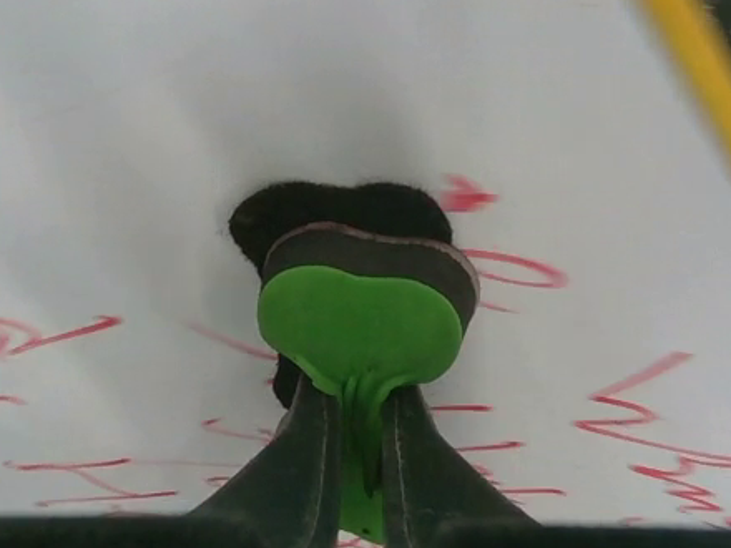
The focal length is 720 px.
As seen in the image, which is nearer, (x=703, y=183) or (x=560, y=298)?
(x=703, y=183)

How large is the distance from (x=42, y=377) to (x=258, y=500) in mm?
119

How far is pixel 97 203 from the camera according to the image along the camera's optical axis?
13.5cm

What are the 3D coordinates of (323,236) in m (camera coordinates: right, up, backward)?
(-0.007, 0.006, -0.120)

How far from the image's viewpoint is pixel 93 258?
14.5 centimetres

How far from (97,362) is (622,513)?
5.42 inches

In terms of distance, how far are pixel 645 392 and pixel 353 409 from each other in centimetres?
6.6

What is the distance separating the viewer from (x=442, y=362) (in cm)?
11.8

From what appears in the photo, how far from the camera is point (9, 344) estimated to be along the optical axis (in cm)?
17.0

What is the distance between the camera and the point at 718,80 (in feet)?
0.323

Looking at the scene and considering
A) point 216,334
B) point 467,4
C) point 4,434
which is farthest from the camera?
point 4,434

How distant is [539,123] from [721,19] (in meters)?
0.226

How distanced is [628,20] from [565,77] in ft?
0.037

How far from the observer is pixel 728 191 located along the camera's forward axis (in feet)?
0.363

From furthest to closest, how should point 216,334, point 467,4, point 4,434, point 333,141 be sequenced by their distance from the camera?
point 4,434
point 216,334
point 333,141
point 467,4

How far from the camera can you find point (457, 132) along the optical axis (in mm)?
112

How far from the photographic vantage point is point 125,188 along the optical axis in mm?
131

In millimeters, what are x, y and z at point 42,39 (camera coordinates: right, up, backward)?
(-50, 36, -112)

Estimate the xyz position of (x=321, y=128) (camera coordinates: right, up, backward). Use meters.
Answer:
(-0.007, 0.023, -0.115)

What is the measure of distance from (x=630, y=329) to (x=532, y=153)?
45mm

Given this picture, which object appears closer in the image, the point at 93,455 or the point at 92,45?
the point at 92,45

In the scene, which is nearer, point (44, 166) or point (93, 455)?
point (44, 166)

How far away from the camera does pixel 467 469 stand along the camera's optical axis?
0.305 ft
